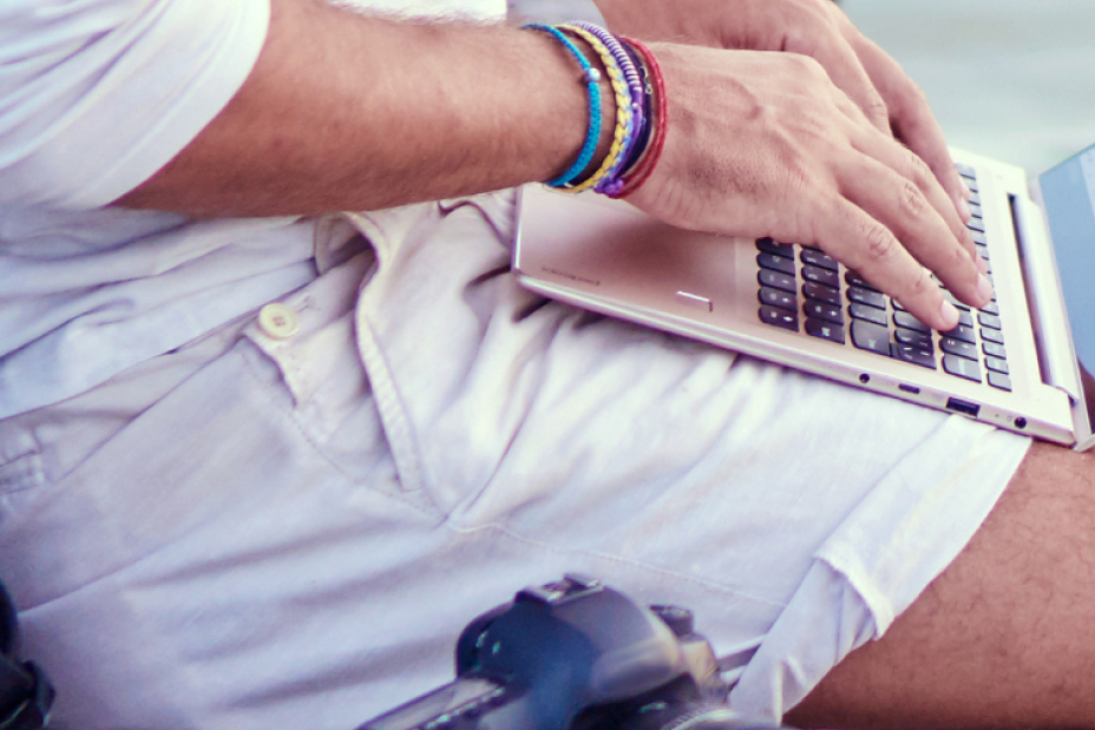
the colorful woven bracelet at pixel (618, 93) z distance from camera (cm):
118.1
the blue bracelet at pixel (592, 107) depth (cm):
117.4
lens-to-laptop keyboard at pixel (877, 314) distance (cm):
126.8
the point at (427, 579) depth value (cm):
118.1
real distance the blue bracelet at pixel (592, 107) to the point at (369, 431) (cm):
14.4
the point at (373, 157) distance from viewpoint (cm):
112.0
